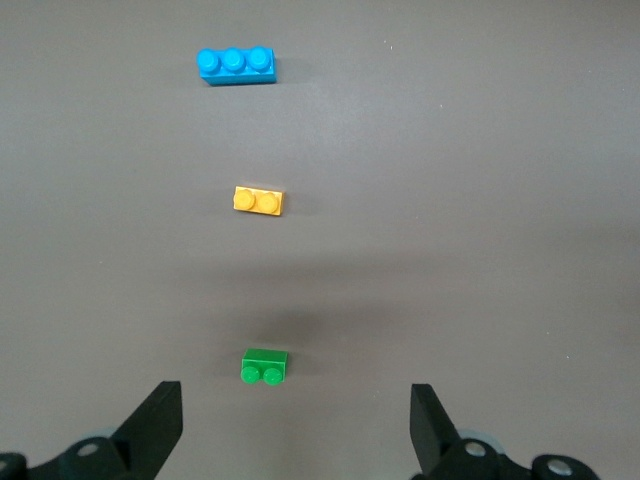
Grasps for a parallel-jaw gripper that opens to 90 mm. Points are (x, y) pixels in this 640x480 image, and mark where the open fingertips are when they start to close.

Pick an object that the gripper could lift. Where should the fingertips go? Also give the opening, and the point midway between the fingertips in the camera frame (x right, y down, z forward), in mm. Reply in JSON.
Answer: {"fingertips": [[258, 217], [262, 181]], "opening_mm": 51, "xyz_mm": [-87, -62, 544]}

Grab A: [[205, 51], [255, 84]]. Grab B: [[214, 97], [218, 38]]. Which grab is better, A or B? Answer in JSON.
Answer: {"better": "B", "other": "slips"}

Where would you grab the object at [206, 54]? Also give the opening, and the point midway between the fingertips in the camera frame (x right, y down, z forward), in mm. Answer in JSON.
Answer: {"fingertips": [[237, 44], [241, 89]], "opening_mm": 55, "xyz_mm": [-110, -233, 507]}

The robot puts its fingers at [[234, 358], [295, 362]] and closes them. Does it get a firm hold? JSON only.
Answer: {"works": true}

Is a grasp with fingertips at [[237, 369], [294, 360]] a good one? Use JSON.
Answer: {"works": true}

